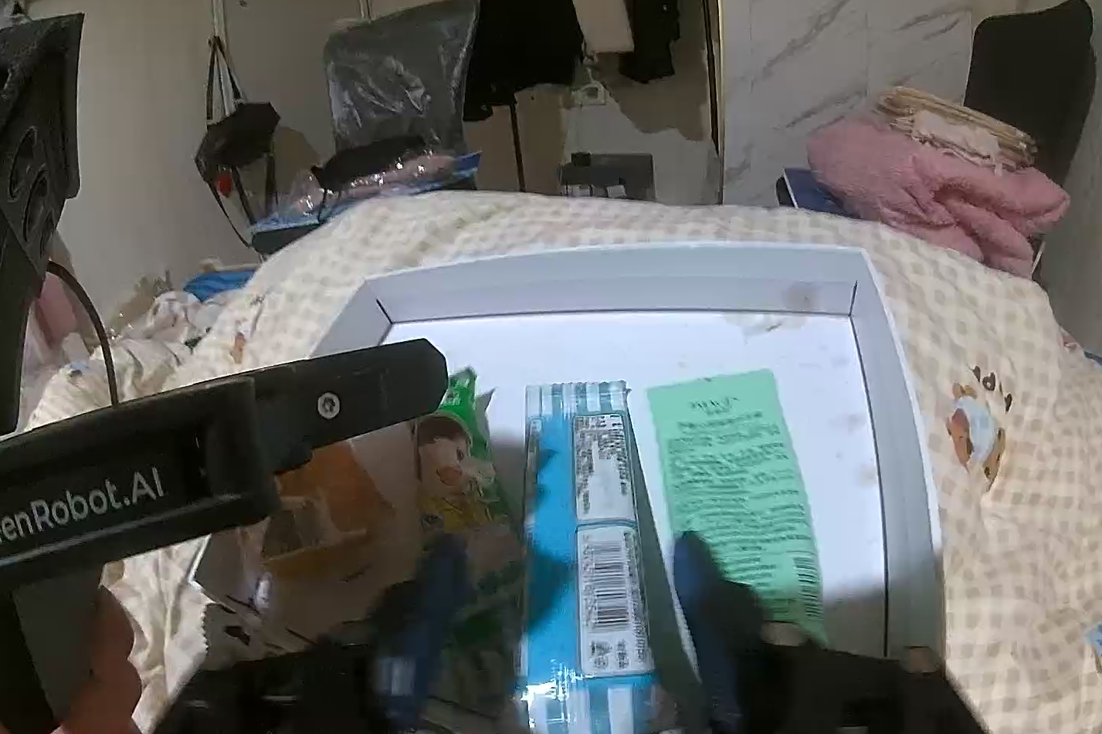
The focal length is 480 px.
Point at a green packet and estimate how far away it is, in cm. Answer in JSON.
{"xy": [733, 477], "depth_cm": 14.7}
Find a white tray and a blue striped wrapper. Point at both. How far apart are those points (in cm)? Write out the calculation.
White tray: pixel (904, 431), depth: about 12.3 cm
Blue striped wrapper: pixel (586, 532), depth: about 12.1 cm
Offset in the image plane: about 10.4 cm
Depth offset = 12.3 - 12.1 = 0.2 cm
Total distance = sqrt(offset in the image plane^2 + depth offset^2) = sqrt(10.4^2 + 0.2^2) = 10.4 cm
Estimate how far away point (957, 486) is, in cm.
16.8
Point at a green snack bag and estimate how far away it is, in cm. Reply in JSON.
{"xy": [459, 471], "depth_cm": 17.4}
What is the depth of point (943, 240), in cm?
41.4
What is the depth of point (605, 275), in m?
0.218
